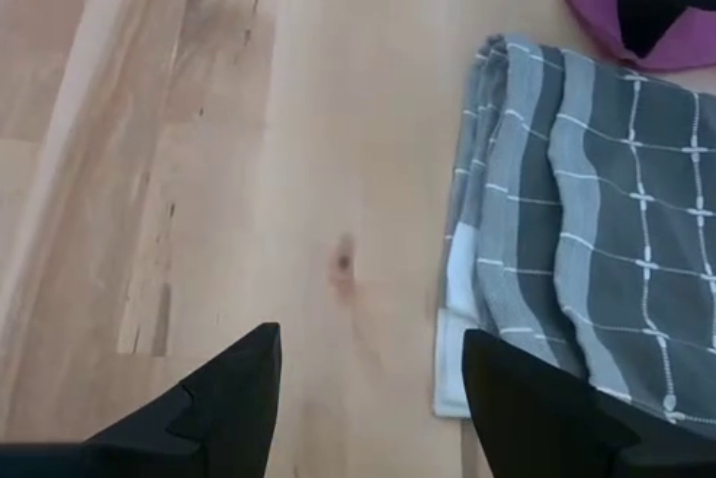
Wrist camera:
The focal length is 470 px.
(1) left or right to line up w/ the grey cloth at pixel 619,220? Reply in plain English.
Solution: Relative to the end effector, the grey cloth at pixel 619,220 falls on the right.
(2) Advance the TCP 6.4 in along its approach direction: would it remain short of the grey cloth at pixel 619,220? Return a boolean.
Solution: false
